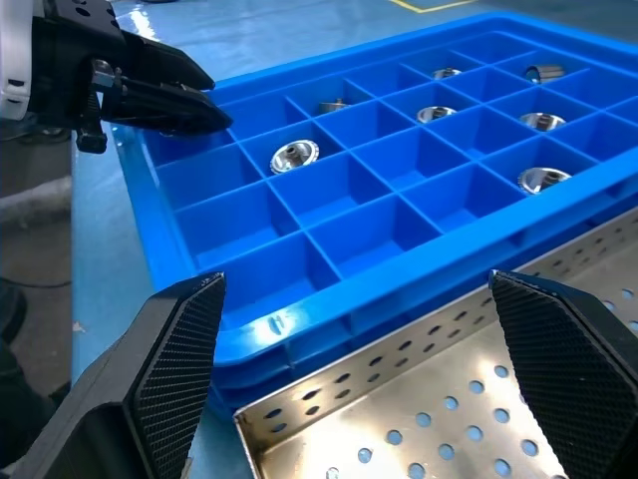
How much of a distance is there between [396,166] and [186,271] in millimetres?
161

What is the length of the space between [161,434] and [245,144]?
8.27 inches

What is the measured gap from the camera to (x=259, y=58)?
0.533m

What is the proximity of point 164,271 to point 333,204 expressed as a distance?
12.8 cm

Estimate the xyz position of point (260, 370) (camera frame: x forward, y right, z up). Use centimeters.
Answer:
(14.9, -2.0, -4.9)

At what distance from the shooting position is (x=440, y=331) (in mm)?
172

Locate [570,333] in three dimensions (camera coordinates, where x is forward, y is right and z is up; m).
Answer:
(0.073, 0.048, -0.017)

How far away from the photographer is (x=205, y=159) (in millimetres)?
244

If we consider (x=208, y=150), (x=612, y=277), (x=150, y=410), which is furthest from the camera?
(x=208, y=150)

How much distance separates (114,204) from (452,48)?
30.7 centimetres

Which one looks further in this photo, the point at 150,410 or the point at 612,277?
the point at 612,277

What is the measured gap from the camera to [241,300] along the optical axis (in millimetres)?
207

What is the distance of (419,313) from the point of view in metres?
0.175

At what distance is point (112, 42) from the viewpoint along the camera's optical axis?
0.191m

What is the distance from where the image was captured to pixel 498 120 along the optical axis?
25.9cm

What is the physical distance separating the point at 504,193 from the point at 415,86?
0.393 ft

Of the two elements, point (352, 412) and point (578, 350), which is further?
point (352, 412)

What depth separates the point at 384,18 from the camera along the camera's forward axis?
1.986 feet

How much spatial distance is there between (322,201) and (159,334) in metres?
0.193

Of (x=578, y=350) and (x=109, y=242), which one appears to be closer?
(x=578, y=350)

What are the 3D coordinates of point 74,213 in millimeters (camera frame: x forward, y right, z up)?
(310, -189, 22)

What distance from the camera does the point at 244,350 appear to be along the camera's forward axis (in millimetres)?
134

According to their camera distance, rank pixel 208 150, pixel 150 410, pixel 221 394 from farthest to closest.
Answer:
pixel 208 150 > pixel 221 394 > pixel 150 410
